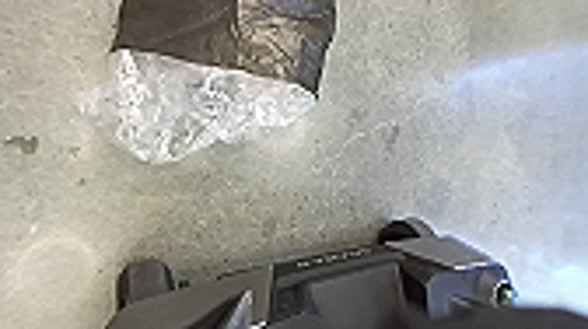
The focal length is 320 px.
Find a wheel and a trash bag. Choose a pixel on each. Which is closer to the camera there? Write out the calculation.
Wheel: pixel (407, 229), depth ~ 74.4 cm
Trash bag: pixel (215, 71), depth ~ 41.9 cm
Compare the depths: 41.9 < 74.4
Answer: trash bag
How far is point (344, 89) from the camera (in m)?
0.747
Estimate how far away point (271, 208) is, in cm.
66.9
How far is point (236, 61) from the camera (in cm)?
39.8
